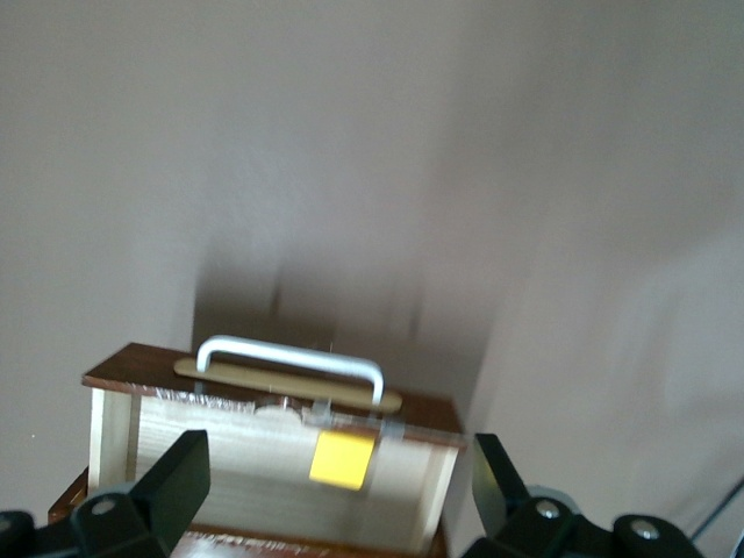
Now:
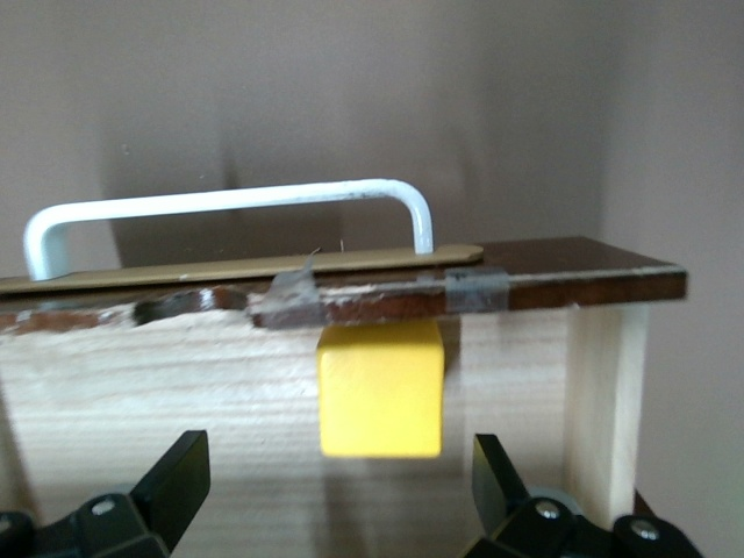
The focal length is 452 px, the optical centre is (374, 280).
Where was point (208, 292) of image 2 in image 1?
[284, 401]
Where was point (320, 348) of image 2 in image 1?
[321, 431]
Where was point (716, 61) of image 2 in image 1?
[552, 307]
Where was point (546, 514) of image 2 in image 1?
on the gripper
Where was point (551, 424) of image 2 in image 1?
[416, 481]
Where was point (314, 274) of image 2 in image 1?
[330, 406]
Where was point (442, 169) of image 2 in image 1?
[399, 322]
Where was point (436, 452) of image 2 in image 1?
[359, 486]
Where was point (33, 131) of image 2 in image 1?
[165, 238]
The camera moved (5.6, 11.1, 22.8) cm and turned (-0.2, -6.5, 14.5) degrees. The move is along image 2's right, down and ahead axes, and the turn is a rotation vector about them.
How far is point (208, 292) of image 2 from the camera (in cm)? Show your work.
In image 1: (284, 401)
Lens distortion: small
Corrected for the turn = (284, 401) rotated by (0.2, 6.5, -14.5) degrees = (368, 410)
Parallax in x = 368 − 208 = 160 px
Pixels from centre = 368 − 374 = -6 px
Depth = (focal length × move right − pixels from centre × move ahead) / parallax = (452 × 5.6 − (-6) × 22.8) / 160 = (2531.2 − (-136.8)) / 160 = 2668 / 160 = 16.7 cm
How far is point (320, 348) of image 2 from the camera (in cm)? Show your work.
In image 1: (321, 431)
Lens distortion: small
Corrected for the turn = (321, 431) rotated by (0.2, 6.5, -14.5) degrees = (411, 431)
Parallax in x = 411 − 320 = 91 px
Pixels from centre = 411 − 374 = 37 px
Depth = (focal length × move right − pixels from centre × move ahead) / parallax = (452 × 5.6 − 37 × 22.8) / 91 = (2531.2 − 843.6) / 91 = 1687.6 / 91 = 18.5 cm
